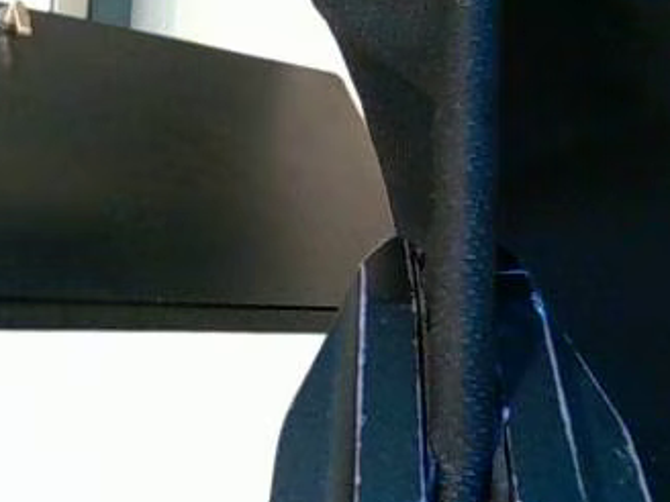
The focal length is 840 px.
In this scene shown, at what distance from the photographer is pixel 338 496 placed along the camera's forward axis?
0.069 meters

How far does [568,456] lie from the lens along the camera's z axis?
2.79 inches

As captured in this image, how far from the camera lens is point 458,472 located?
0.072 meters

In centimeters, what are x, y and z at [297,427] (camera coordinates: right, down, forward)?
(-0.4, 1.6, 7.8)

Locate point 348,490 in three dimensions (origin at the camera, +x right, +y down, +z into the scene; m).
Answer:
(0.001, 0.019, 0.070)

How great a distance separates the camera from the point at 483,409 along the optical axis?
0.073m

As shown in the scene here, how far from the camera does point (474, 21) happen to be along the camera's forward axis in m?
0.083

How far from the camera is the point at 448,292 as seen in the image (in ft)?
0.252

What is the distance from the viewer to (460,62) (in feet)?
0.269

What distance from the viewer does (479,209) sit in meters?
0.078
